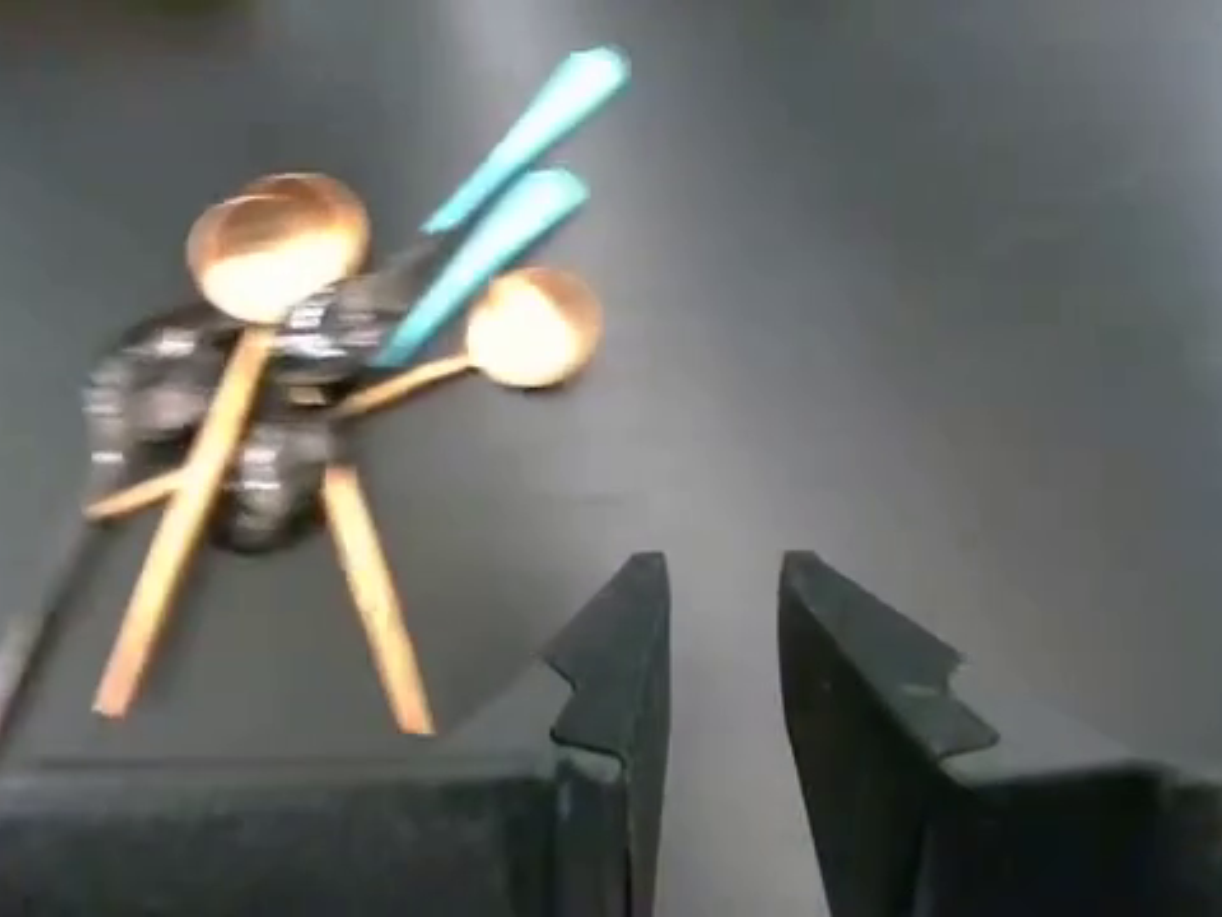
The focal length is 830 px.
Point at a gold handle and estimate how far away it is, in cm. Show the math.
Location: (355, 533)
Edges: (332, 467), (421, 735)
Span in pixels = √((421 − 332)² + (735 − 467)²) = 282 px
Physical span ≈ 9.1 cm
Distance from the camera = focal length × physical span ÷ span in pixels = 830 × 9.1 ÷ 282 = 26.8 cm
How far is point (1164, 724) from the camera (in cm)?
29.0
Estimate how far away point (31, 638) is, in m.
0.253
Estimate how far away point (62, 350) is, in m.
0.272
